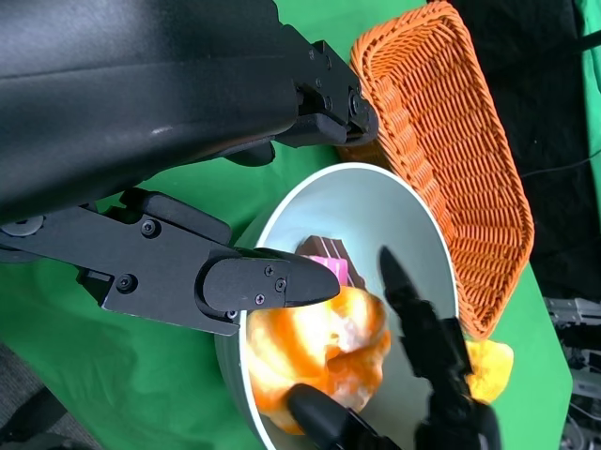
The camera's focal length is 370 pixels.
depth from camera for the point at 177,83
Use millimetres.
About 73 millimetres.
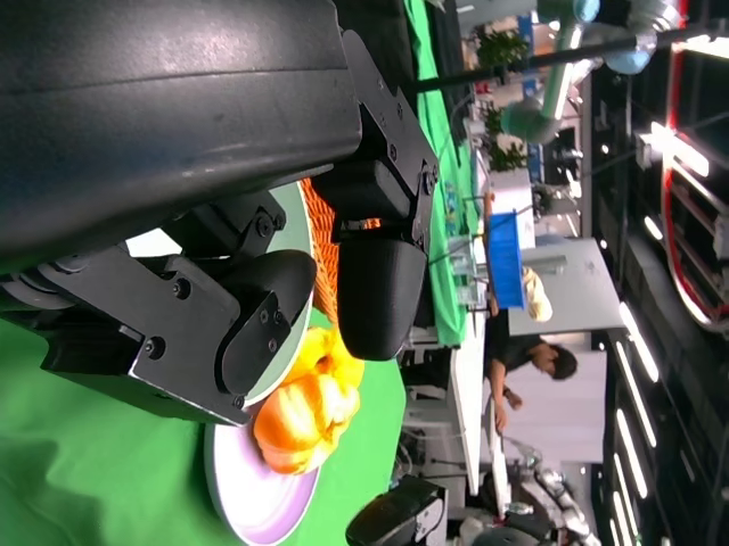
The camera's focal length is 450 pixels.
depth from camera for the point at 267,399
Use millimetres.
About 383 millimetres.
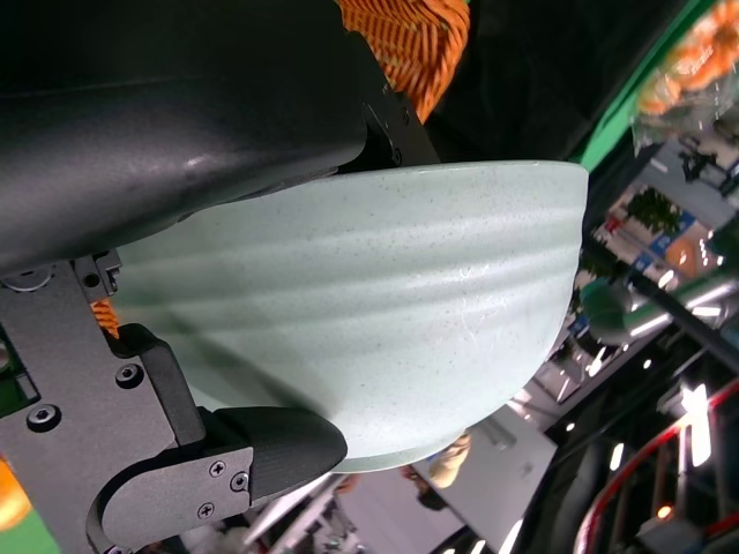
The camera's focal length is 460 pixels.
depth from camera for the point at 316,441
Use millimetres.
About 89 millimetres.
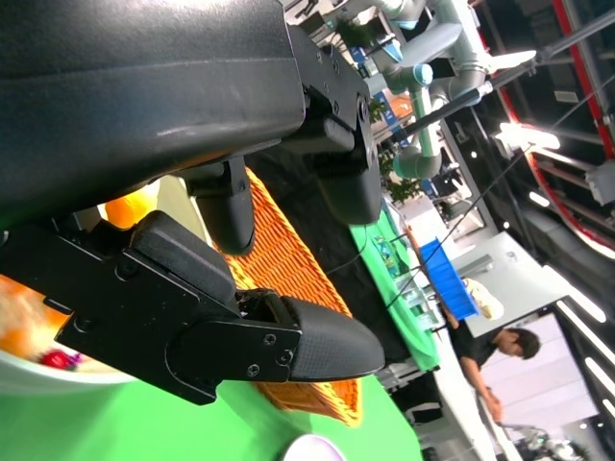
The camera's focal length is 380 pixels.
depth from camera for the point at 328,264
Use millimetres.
About 1014 millimetres.
